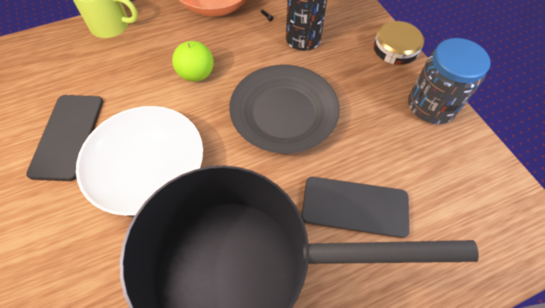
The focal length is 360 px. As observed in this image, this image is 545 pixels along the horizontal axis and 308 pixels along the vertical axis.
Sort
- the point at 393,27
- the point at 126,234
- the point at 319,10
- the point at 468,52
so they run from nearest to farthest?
the point at 126,234
the point at 468,52
the point at 319,10
the point at 393,27

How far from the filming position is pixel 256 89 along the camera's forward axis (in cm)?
62.6

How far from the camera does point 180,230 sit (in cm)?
50.8

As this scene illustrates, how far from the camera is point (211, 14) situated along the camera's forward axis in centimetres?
69.0

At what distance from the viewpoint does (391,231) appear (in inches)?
19.84

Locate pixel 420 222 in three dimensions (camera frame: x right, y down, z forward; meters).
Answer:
(0.213, 0.099, 0.519)

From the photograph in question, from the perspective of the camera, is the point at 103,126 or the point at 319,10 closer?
the point at 103,126

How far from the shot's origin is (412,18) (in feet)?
5.71

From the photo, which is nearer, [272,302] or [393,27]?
[272,302]

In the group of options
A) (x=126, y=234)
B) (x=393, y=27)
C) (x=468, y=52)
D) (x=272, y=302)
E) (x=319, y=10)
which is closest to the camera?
(x=126, y=234)

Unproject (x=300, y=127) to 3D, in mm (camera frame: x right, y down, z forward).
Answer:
(46, -44, 594)

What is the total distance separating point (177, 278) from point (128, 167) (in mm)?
190

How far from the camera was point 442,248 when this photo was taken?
1.184 ft

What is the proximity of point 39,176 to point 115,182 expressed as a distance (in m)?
0.12

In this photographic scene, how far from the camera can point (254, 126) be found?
590 millimetres

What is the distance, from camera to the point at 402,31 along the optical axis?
662mm

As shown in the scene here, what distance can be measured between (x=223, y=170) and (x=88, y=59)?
0.42 meters

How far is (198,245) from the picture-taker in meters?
0.50

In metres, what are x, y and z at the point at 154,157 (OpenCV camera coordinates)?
(-0.185, 0.006, 0.565)

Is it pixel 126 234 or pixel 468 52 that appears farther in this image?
pixel 468 52

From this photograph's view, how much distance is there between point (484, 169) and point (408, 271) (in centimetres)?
21.4

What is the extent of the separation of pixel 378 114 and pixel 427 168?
120 millimetres

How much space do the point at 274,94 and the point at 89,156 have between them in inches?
12.24
